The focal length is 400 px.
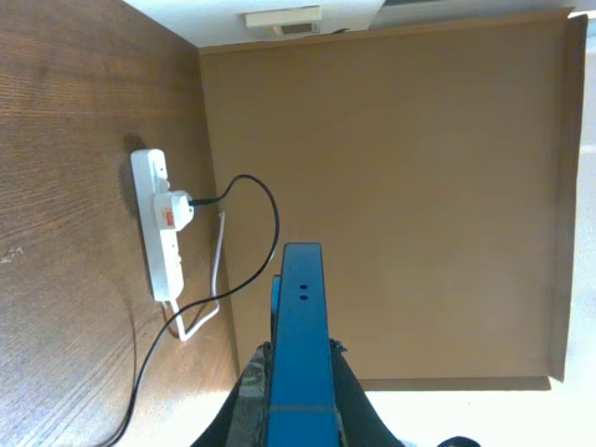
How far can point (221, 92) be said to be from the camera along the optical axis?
884 millimetres

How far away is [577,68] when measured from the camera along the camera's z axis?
2.639 ft

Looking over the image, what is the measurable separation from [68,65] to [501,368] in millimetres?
1064

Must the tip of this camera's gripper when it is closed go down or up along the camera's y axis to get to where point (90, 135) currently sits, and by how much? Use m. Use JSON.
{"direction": "up", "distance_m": 0.126}

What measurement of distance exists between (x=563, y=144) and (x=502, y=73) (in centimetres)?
20.1

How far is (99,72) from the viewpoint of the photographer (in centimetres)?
45.4

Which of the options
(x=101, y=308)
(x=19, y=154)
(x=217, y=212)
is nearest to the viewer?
(x=19, y=154)

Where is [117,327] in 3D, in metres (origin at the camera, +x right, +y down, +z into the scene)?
(-0.202, 0.116, 0.450)

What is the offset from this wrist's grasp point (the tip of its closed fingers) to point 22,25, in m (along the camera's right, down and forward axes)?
(-0.229, -0.199, 0.239)

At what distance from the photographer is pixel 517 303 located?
0.94m

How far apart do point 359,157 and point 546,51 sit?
1.427 feet

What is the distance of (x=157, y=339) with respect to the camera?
0.55m

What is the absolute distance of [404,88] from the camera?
33.46 inches

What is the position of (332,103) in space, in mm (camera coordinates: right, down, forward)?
(74, -258, 868)

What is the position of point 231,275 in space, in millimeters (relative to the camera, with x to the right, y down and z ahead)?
(-160, 124, 975)

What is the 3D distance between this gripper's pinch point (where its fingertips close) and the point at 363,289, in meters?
0.88

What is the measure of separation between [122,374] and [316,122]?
625 millimetres

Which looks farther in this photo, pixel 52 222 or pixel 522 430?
pixel 522 430

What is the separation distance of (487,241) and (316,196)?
1.318 ft

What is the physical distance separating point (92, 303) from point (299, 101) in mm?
618

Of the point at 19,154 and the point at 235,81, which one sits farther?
the point at 235,81

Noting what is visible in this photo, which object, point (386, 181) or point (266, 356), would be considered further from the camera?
point (386, 181)

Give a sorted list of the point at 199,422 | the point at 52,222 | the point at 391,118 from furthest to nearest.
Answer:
the point at 391,118 → the point at 199,422 → the point at 52,222

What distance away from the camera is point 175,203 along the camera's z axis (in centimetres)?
51.1

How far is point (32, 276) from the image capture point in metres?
0.33

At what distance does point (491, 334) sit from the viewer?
962 millimetres

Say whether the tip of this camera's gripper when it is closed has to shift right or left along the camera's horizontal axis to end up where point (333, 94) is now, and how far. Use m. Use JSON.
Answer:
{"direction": "right", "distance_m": 0.076}
